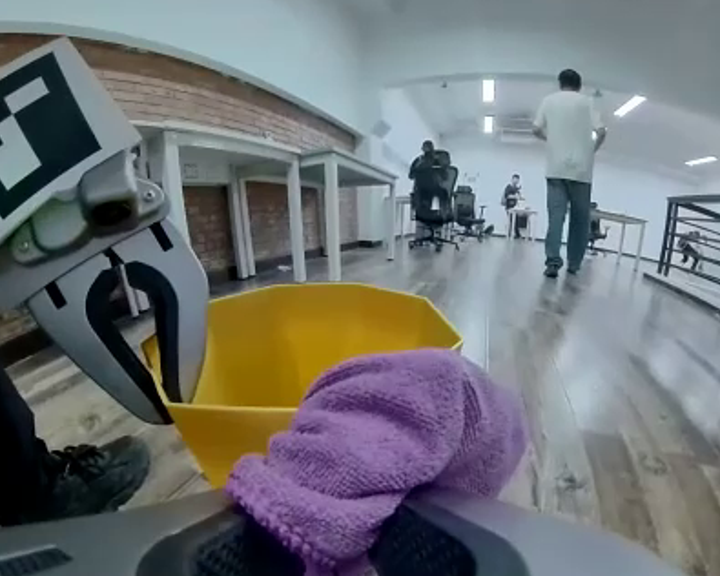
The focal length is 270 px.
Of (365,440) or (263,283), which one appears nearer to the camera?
(365,440)

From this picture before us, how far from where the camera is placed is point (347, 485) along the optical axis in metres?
0.061

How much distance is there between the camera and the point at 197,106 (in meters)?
1.438

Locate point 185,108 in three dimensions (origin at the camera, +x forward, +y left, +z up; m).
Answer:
(1.361, 0.993, 1.116)

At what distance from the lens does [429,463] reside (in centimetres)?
6.8

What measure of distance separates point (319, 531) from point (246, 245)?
6.426ft

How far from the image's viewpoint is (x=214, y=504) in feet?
0.188

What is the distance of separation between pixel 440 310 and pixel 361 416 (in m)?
1.119

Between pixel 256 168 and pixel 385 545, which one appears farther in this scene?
pixel 256 168

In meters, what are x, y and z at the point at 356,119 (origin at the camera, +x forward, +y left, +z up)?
(3.134, 0.016, 2.011)

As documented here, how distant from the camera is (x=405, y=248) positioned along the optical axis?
3.386m

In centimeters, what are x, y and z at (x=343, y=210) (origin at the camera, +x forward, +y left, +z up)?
(321.4, 18.2, 90.4)

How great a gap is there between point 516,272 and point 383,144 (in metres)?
2.531

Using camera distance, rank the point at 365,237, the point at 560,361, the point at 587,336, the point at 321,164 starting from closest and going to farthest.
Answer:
the point at 560,361 → the point at 587,336 → the point at 321,164 → the point at 365,237

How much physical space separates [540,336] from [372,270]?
1283mm

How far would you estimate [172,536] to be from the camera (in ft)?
0.124

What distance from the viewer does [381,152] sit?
143.49 inches

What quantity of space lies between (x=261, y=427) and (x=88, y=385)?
84.9cm

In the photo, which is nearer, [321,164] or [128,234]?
[128,234]

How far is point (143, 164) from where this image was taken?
2.648 feet

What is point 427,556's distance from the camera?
5.2cm

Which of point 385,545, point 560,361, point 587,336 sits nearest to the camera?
point 385,545

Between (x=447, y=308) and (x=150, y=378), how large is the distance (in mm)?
1148
